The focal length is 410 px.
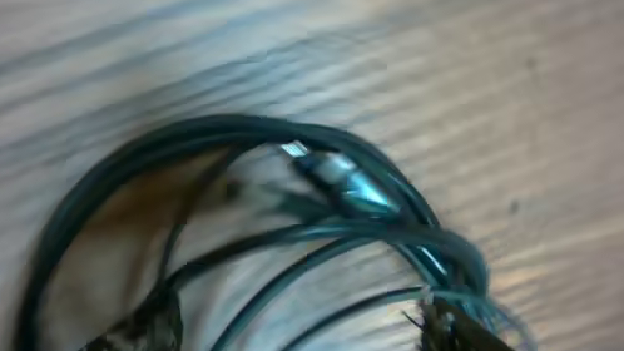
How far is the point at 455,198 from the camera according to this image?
0.156 m

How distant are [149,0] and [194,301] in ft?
0.320

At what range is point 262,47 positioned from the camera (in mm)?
134

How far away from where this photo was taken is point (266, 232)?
13.9 centimetres

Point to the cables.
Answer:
(338,179)

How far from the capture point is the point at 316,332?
0.147 m

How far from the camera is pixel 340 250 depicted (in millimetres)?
146

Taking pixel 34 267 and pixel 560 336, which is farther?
pixel 560 336

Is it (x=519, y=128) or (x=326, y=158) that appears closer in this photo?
(x=326, y=158)

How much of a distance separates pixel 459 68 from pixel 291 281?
0.100 metres

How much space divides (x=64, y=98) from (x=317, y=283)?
101 millimetres

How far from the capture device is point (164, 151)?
0.127 m

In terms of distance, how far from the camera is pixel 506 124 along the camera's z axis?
6.27 inches

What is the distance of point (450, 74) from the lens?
0.497ft

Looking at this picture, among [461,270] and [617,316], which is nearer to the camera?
[461,270]

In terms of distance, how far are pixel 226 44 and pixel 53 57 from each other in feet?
0.168

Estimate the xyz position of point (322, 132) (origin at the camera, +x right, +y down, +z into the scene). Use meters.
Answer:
(0.004, -0.015, 0.139)

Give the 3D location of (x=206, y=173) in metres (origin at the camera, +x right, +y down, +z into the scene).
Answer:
(-0.035, -0.001, 0.133)
